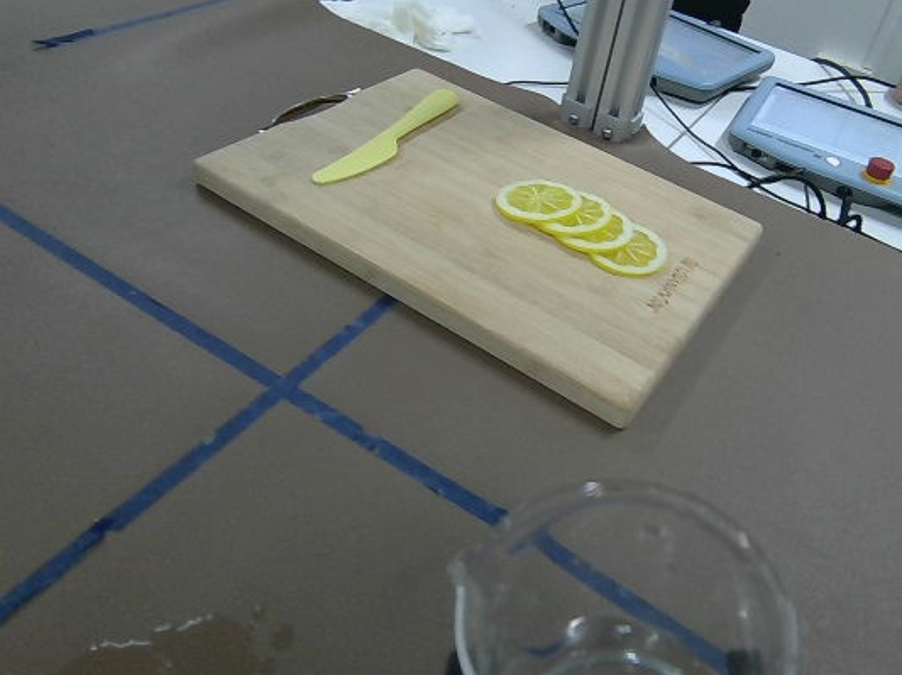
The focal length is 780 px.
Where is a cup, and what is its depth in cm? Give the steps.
Pixel: (603, 577)
Endpoints: (452, 577), (777, 577)
Apparent size = 777 − 452 = 325 px
Actual size ≈ 15.1 cm
Depth = focal length × actual size ÷ apparent size = 780 × 15.1 ÷ 325 = 36.2 cm
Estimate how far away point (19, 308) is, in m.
0.410
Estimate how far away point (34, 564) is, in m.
0.308
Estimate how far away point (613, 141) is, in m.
0.665
